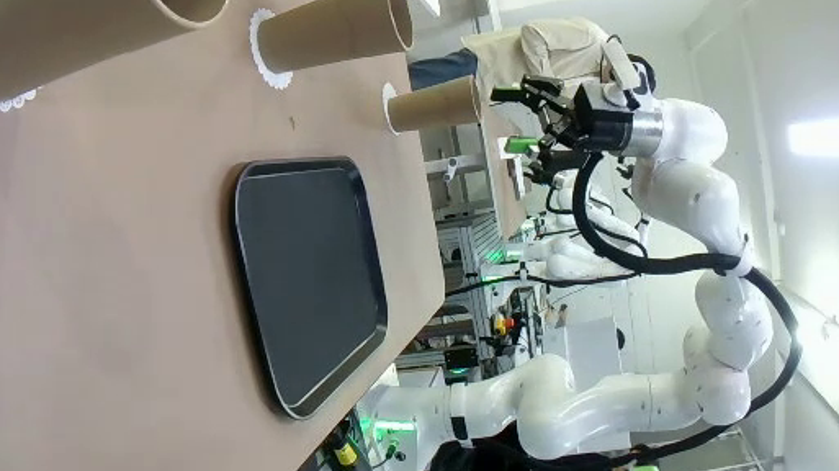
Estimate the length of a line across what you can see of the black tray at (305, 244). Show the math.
Physical span ≈ 26.1 cm
Edges: (290, 161), (332, 389)
Apparent span = √((332 − 290)² + (389 − 161)²) = 232 px
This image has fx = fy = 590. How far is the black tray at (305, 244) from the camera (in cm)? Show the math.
Distance = focal length × physical span / apparent span = 590 × 26.1 / 232 = 66.4 cm
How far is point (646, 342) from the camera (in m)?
5.139
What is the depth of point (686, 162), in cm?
74.5
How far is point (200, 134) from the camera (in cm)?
47.4
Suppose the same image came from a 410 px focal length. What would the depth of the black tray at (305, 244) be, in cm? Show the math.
Distance = focal length × physical span / apparent span = 410 × 26.1 / 232 = 46.1 cm
